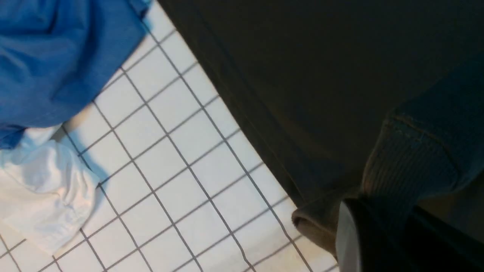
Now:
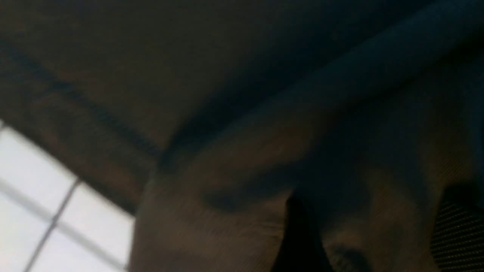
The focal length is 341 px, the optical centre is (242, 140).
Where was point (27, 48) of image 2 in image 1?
[192, 11]
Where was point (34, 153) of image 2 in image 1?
[177, 50]
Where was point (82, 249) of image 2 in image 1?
[180, 94]
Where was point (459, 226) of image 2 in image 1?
on the gripper
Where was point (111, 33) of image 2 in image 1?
[226, 16]
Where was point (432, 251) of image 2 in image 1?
on the gripper
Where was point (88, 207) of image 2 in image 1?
[189, 78]
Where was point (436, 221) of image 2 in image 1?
on the gripper
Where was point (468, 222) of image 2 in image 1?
on the gripper
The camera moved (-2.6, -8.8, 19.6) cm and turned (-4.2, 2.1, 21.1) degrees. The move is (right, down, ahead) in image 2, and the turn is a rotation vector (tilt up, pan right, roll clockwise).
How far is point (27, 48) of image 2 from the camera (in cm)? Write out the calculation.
Same point in image 1: (192, 11)
Lens distortion: small
Corrected for the turn = (192, 11) rotated by (4.2, -2.1, -21.1) degrees = (128, 11)
Disparity in x = 128 - 27 = 101 px
Pixels from centre = 128 - 242 = -114 px
Depth = (focal length * move right - pixels from centre * move ahead) / disparity = (341 * (-2.6) - (-114) * 19.6) / 101 = (-886.6 - (-2234.4)) / 101 = 1347.8 / 101 = 13.3 cm
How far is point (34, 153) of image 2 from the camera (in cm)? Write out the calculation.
Same point in image 1: (177, 50)
Lens distortion: small
Corrected for the turn = (177, 50) rotated by (4.2, -2.1, -21.1) degrees = (129, 55)
Disparity in y = 55 - 153 = -98 px
Pixels from centre = 55 - 140 = -85 px
Depth = (focal length * move down - pixels from centre * move ahead) / disparity = (341 * (-8.8) - (-85) * 19.6) / (-98) = (-3000.8 - (-1666)) / (-98) = -1334.8 / (-98) = 13.6 cm
